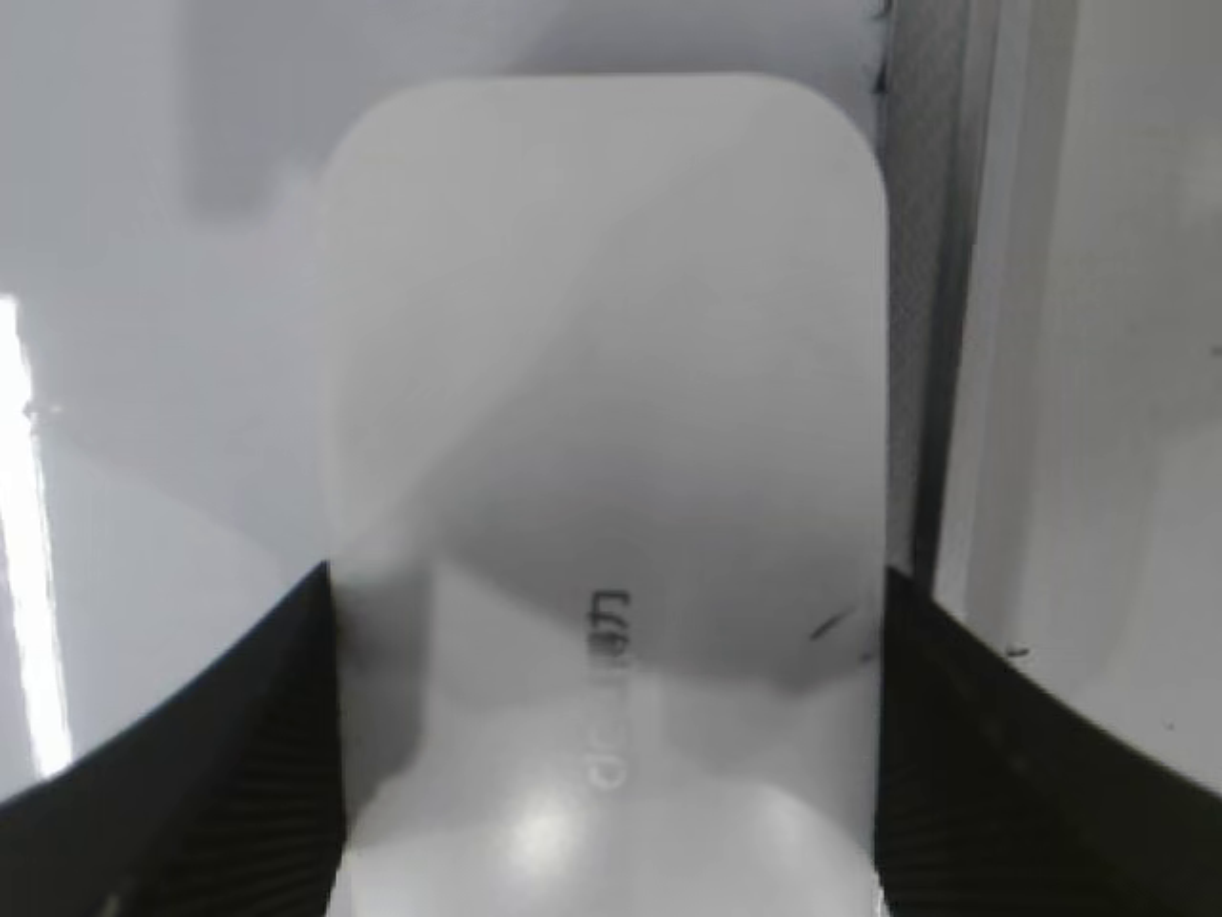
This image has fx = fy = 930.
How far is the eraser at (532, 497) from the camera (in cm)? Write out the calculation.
True size: about 5.9 cm
Opposite edges: (338, 499), (884, 494)
Size in pixels = sqrt((884 - 338)^2 + (499 - 494)^2) = 546 px
Depth = focal length * true size / size in pixels = 930 * 5.9 / 546 = 10.0 cm
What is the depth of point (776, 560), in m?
0.102
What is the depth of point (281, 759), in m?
0.088
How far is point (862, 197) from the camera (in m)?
0.098
